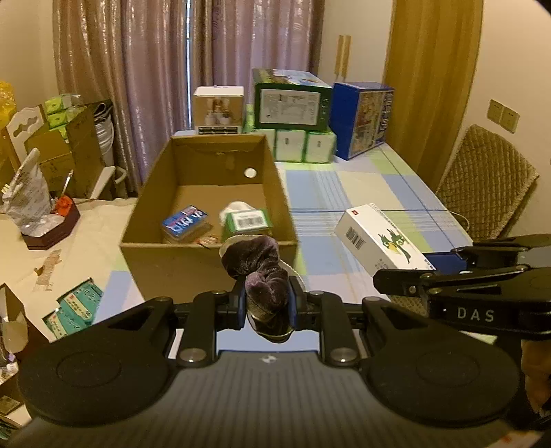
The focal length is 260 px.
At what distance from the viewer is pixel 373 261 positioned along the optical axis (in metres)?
0.18

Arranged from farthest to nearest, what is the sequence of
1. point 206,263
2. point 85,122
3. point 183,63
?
1. point 183,63
2. point 85,122
3. point 206,263

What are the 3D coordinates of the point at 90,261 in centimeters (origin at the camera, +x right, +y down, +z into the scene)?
(-61.1, 14.4, 72.1)

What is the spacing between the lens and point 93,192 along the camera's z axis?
1.10 metres

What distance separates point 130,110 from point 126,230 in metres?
1.56

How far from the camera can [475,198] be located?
32.52 inches

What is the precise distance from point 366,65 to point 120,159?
5.379ft

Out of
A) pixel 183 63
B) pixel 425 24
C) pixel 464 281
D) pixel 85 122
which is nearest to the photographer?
pixel 464 281

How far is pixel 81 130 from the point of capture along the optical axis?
3.178ft

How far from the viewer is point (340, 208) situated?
22.44 inches

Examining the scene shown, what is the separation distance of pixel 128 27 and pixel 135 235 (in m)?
1.58

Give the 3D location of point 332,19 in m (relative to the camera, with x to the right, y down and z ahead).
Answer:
(0.360, -1.119, 1.092)

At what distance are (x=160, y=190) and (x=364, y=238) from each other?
38.2cm

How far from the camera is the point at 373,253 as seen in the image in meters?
0.18

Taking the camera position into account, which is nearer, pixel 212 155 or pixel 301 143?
pixel 212 155

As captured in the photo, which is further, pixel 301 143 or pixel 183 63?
pixel 183 63

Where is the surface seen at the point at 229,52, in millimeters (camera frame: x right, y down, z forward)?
(-242, -1022, 1333)

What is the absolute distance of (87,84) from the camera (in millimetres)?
1289

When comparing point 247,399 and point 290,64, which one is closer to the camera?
point 247,399

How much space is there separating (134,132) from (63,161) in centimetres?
75.5

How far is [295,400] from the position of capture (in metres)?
0.04

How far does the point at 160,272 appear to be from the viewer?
295 millimetres
